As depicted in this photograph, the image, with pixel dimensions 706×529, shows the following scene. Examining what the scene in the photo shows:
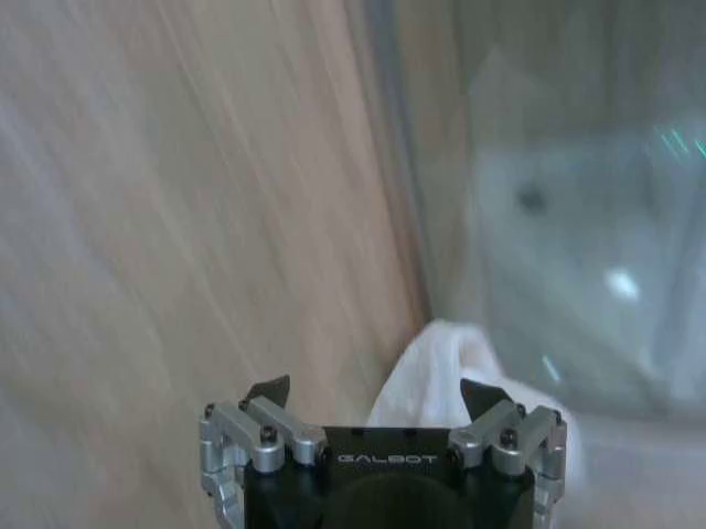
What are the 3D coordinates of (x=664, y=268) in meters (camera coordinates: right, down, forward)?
(0.422, 0.002, 0.494)

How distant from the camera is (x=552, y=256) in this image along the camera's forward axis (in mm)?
538

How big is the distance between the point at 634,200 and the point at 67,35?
57.4cm

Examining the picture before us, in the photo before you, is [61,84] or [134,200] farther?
[134,200]

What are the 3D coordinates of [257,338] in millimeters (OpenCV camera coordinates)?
(-78, 42, 278)

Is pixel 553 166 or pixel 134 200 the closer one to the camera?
pixel 134 200

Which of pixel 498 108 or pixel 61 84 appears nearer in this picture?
pixel 61 84

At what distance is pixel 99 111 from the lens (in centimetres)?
17.6

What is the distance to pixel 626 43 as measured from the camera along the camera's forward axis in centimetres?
39.0

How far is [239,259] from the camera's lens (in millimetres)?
260

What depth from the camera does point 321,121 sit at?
34.5 cm

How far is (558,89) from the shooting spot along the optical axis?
0.431m

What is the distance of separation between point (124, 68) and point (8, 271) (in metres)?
0.090

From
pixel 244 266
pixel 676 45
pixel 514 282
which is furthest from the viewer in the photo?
pixel 514 282

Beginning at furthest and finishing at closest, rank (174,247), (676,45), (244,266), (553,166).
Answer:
1. (553,166)
2. (676,45)
3. (244,266)
4. (174,247)

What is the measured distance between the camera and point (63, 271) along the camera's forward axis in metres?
0.165

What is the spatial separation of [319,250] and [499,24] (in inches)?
11.69

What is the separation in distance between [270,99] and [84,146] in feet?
0.457

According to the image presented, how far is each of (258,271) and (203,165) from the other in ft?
0.242

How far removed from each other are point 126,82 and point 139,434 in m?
0.142

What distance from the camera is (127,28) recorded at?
0.608 ft

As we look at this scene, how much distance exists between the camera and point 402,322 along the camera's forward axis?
553 millimetres

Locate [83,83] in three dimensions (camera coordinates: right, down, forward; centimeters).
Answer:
(-13.0, -6.5, 16.9)
